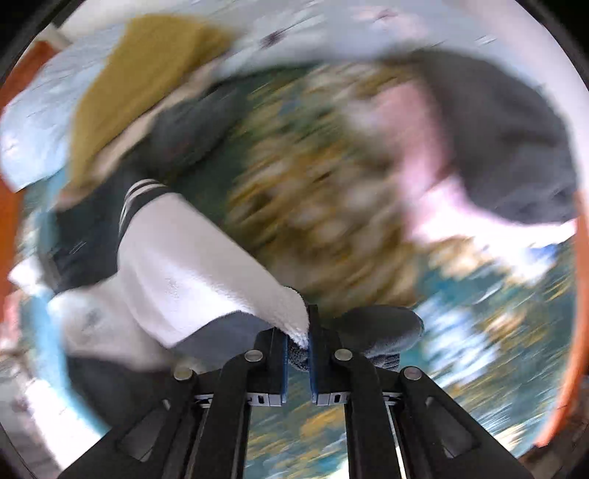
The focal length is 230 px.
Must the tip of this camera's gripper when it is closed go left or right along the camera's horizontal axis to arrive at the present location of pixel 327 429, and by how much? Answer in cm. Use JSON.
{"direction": "right", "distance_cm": 4.2}

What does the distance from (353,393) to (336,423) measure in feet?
0.713

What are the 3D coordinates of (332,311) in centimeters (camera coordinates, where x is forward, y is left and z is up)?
(23.3, -4.3, -6.6)

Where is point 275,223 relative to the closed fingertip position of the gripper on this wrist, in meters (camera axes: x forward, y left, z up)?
(0.124, 0.019, 0.066)

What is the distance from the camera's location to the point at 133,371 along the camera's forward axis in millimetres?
218

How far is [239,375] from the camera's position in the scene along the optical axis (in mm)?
69

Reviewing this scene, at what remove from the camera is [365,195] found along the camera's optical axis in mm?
247

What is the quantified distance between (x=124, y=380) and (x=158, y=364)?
0.270 ft

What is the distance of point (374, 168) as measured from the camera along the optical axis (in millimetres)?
248

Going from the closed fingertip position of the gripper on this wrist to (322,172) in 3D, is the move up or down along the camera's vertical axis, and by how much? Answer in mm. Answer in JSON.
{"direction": "up", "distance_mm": 127}

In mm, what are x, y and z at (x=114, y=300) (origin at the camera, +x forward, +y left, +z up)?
(223, 232, -66)

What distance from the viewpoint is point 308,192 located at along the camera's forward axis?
25.4 cm

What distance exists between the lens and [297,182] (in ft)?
0.842

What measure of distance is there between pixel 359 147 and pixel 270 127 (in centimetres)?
11.8

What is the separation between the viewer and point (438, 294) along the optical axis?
0.225 m

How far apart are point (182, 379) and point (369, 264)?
0.216 meters

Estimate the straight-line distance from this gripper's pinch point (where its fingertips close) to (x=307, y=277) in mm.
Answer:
114

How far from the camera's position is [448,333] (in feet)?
0.709

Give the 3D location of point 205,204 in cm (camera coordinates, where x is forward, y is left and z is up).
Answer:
(26.6, 10.9, 5.7)

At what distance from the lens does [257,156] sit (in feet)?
0.867

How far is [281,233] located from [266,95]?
0.209 metres

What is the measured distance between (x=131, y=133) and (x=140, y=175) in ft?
0.268
